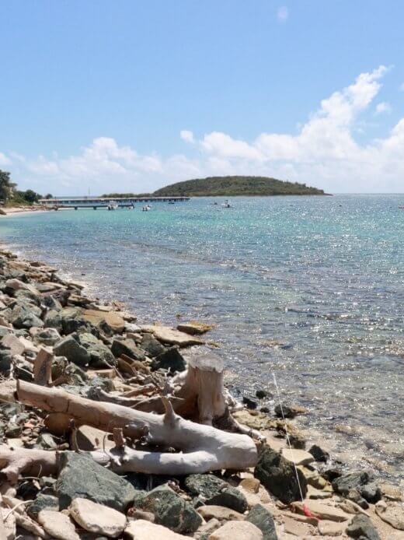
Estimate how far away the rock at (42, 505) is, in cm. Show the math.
Edge pixels: (26, 510), (59, 498)
Real size ≈ 26.9 cm
Size in pixels = sqrt((59 - 26)^2 + (510 - 498)^2) = 35 px
Focal length ≈ 590 px
Depth = focal length * real size / size in pixels = 590 * 26.9 / 35 = 453.5 cm
